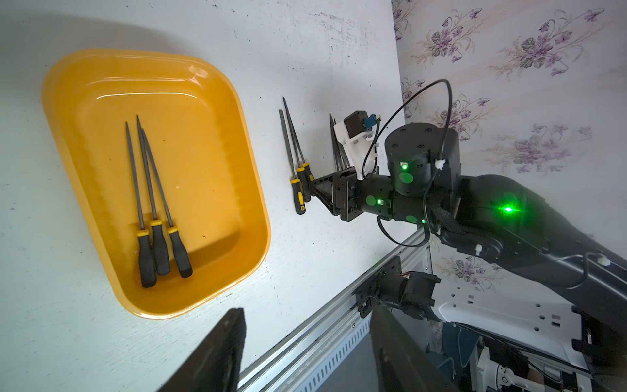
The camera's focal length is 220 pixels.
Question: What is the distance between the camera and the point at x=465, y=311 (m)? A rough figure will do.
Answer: Depth: 0.40 meters.

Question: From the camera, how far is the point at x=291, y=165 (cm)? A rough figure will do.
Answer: Depth: 40 centimeters.

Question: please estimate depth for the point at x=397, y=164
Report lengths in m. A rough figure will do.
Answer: Approximately 0.24 meters.

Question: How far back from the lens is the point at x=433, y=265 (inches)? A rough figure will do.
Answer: I'd say 32 inches.

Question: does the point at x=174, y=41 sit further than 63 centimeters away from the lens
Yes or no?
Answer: no

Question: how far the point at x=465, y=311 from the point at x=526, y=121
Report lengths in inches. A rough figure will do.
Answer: Close to 19 inches.

